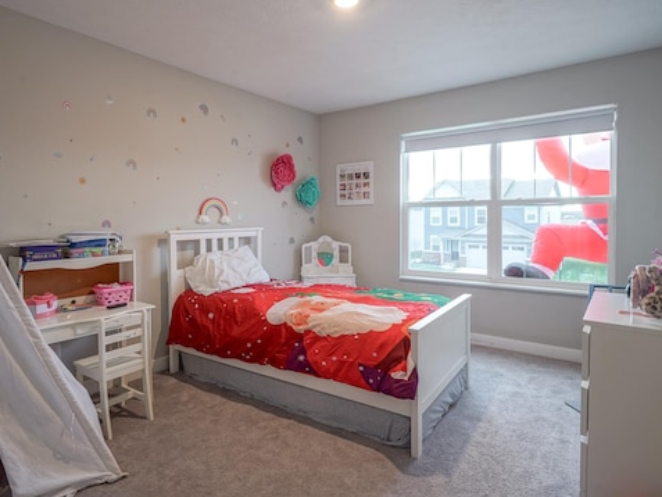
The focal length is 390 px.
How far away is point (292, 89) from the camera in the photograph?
155 inches

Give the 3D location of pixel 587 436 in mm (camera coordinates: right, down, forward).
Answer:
(1144, 840, 1899)

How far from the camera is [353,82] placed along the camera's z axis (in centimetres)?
378

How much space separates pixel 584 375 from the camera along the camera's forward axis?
6.32 ft

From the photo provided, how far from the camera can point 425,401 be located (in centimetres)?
229

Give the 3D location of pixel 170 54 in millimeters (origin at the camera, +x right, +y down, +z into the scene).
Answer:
(-1300, -1556, 3009)

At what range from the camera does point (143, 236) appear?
3126 mm

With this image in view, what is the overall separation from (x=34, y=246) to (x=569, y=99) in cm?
428

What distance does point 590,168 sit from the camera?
12.0ft

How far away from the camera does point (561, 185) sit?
3803 millimetres

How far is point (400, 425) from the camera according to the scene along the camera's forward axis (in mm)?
2280

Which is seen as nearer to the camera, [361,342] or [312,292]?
[361,342]

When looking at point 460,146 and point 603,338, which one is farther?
point 460,146

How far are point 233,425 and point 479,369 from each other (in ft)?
6.94

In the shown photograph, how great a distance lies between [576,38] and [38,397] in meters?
4.08

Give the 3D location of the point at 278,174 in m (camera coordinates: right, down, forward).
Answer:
(-0.59, -0.82, 4.24)

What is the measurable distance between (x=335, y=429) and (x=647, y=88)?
11.6ft

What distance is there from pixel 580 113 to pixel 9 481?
15.2ft

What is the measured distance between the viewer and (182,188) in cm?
340

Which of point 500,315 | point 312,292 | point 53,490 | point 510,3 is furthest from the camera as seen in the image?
point 500,315

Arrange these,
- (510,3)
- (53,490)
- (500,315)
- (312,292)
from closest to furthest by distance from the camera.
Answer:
1. (53,490)
2. (510,3)
3. (312,292)
4. (500,315)

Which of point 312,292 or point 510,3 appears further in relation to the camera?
point 312,292

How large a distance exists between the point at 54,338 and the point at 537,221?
13.3 ft
